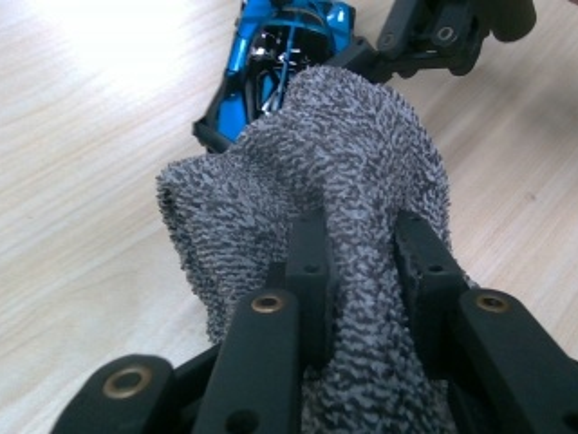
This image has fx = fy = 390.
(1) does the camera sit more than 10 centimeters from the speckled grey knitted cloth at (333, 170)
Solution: No.
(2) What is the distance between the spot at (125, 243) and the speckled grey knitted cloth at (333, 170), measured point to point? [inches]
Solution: 5.1 inches.
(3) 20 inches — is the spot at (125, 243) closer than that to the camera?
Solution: Yes.
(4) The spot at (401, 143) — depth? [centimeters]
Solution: 9.5 centimeters.
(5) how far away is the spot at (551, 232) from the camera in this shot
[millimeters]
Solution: 190 millimeters.
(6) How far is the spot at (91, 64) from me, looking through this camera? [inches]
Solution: 9.0 inches.
